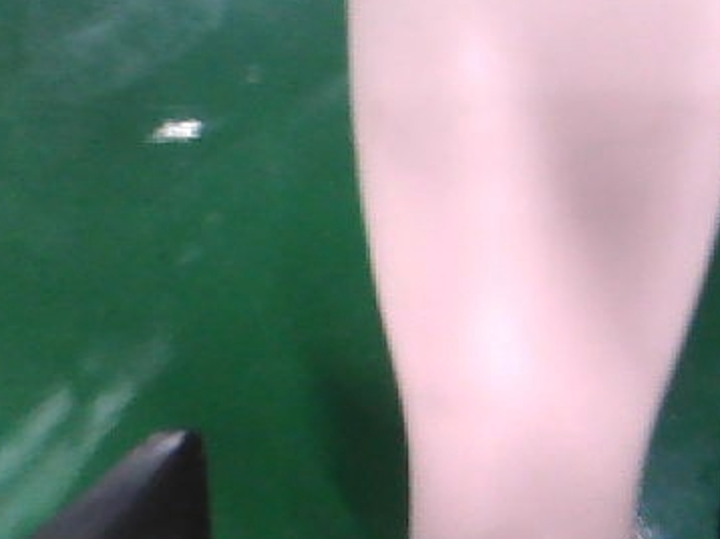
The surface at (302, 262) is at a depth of 165 millimetres.
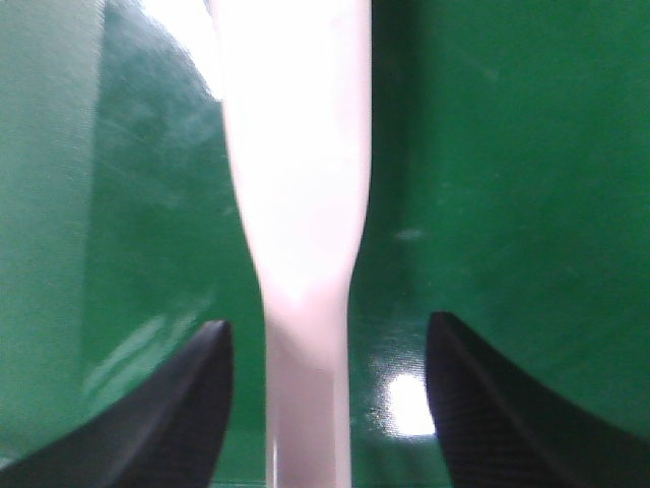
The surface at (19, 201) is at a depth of 202 millimetres.
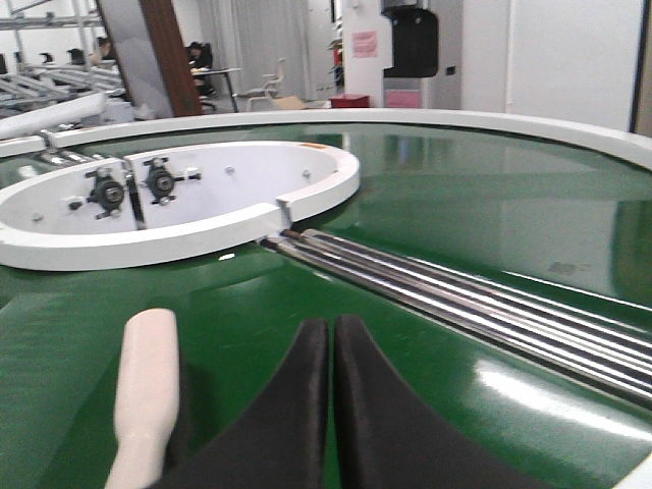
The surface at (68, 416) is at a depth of 377 millimetres.
